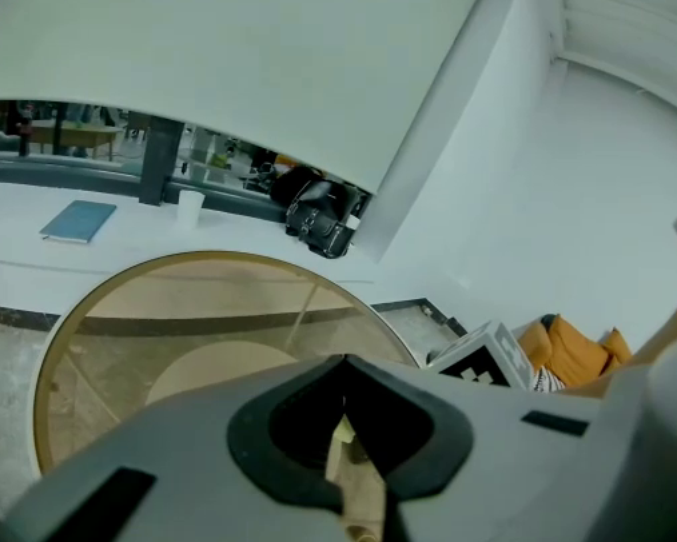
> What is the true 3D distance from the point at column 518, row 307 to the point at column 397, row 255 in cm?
115.5 cm.
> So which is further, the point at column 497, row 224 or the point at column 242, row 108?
The point at column 497, row 224.
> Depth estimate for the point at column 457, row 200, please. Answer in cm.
100.4 cm.
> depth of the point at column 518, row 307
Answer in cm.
123.0 cm.
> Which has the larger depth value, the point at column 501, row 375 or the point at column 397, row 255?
The point at column 397, row 255.
